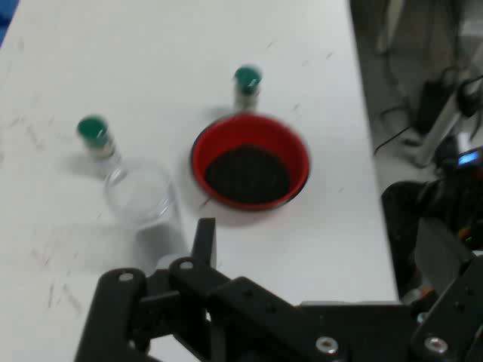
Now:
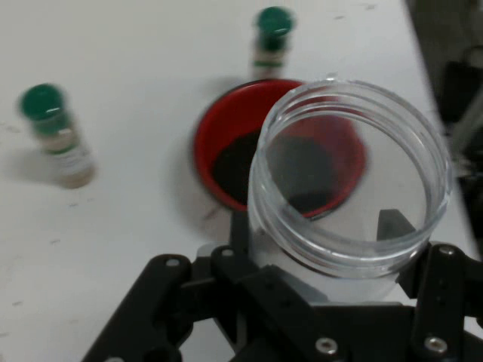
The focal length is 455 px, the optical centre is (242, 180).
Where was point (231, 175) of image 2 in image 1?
[215, 178]
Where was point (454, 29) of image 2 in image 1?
[436, 50]
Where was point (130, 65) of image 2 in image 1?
[150, 94]
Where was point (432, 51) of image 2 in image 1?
[413, 70]
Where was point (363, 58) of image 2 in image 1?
[320, 95]
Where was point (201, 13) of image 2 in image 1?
[203, 54]
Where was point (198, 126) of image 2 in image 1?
[194, 144]
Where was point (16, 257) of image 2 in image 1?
[71, 226]
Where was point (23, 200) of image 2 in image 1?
[75, 189]
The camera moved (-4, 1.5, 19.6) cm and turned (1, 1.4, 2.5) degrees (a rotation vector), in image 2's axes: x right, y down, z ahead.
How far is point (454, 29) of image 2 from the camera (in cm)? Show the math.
Match in image 1: (436, 50)
Lens distortion: small
Without the rotation = (436, 50) rotated by (-1, -1.4, -2.5) degrees = (417, 52)
Parallax in x = 417 − 454 = -37 px
Pixels from centre = 417 − 242 = 175 px
Depth = (focal length × move right − pixels from centre × move ahead) / parallax = (455 × (-4) − 175 × 19.6) / (-37) = (-1820 − 3430) / (-37) = -5250 / (-37) = 141.9 cm
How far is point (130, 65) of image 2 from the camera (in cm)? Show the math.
Match in image 1: (150, 94)
Lens distortion: small
Without the rotation = (150, 94) rotated by (-1, -1.4, -2.5) degrees = (135, 106)
Parallax in y = 106 − 65 = 41 px
Pixels from centre = 106 − 180 = -74 px
Depth = (focal length × move down − pixels from centre × move ahead) / parallax = (455 × 1.5 − (-74) × 19.6) / 41 = (682.5 − (-1450.4)) / 41 = 2132.9 / 41 = 52.0 cm
